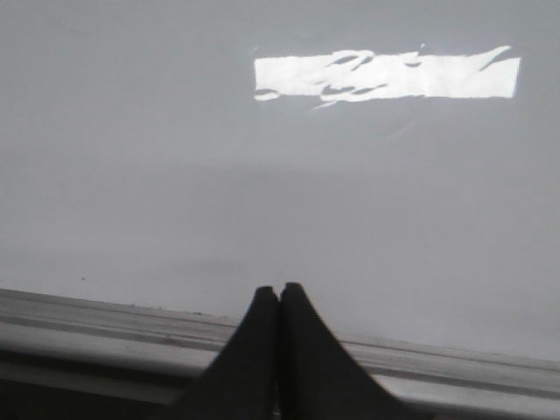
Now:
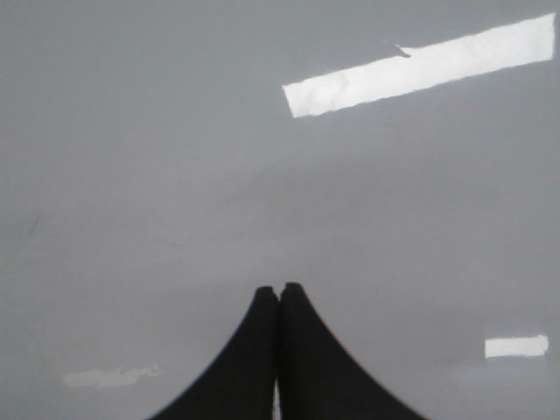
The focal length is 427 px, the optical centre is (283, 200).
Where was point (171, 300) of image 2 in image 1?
[50, 100]
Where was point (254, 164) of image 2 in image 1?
out of view
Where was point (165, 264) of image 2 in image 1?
[53, 52]
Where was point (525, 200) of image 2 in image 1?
[546, 63]
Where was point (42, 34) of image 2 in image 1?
out of view
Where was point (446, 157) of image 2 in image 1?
out of view
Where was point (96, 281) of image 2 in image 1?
out of view
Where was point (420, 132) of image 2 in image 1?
out of view
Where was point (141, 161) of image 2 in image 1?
out of view
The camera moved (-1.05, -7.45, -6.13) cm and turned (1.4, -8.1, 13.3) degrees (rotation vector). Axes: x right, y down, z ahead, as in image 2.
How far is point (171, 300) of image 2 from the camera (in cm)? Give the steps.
Same point in image 1: (50, 100)
Lens distortion: small
Without the rotation = (50, 100) rotated by (-1.4, 8.1, -13.3) degrees = (109, 163)
Disparity in y = 163 - 300 = -137 px
Pixels from centre = 163 - 200 = -37 px
Depth = (focal length * move down - pixels from centre * move ahead) / disparity = (427 * (-7.45) - (-37) * (-6.13)) / (-137) = (-3181.15 - 226.81) / (-137) = -3407.96 / (-137) = 24.9 cm
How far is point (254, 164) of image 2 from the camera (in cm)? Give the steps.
Same point in image 1: out of view, so can't triangulate
Depth by eye ≈ 25.1 cm
